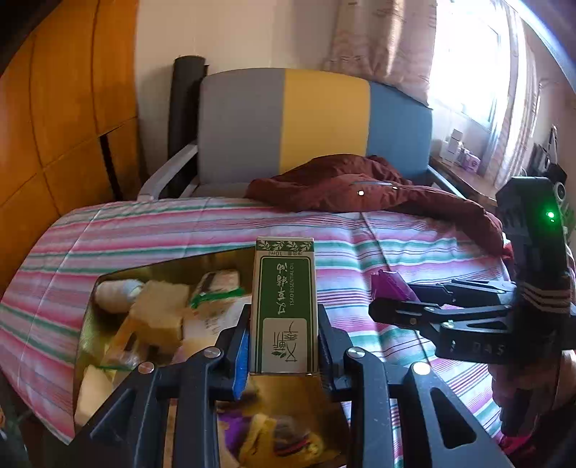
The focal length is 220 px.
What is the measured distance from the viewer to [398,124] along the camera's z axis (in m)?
0.798

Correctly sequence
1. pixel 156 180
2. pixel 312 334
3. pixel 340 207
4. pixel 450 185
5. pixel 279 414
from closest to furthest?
pixel 312 334, pixel 279 414, pixel 340 207, pixel 156 180, pixel 450 185

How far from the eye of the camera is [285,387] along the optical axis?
20.9cm

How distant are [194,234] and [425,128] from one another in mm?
1116

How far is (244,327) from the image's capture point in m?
0.094

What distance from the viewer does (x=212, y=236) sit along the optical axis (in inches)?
15.08

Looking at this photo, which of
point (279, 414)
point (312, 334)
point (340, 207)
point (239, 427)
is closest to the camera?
point (312, 334)

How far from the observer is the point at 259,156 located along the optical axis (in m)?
0.892

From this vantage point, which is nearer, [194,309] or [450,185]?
[194,309]

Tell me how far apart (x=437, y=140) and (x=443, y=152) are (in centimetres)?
12.8

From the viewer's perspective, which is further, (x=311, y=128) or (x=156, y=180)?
(x=311, y=128)

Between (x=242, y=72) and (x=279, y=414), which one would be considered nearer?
(x=279, y=414)

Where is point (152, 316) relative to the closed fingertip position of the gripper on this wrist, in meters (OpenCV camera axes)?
(-0.130, 0.030, 0.056)

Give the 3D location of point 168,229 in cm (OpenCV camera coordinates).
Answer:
(-22.7, -4.3, 39.3)

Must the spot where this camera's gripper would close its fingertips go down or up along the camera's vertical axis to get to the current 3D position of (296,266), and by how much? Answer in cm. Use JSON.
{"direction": "up", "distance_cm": 2.8}

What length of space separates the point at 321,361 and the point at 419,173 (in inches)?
45.78

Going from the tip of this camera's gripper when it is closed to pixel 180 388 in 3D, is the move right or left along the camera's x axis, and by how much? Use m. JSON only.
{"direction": "left", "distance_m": 0.032}

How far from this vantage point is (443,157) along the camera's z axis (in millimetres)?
1001

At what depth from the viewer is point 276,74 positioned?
27.96 inches

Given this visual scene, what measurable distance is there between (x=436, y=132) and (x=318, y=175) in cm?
119.7

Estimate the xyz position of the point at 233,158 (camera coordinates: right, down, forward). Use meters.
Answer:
(-0.218, -0.411, 0.896)

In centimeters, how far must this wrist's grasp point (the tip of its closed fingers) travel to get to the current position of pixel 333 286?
19.7

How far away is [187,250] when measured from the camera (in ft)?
1.165

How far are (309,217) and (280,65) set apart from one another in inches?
38.17

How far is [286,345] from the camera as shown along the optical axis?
0.297 feet

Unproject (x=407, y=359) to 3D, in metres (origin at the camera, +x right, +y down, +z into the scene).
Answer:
(0.159, 0.138, 0.226)

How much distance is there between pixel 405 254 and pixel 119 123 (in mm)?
1346
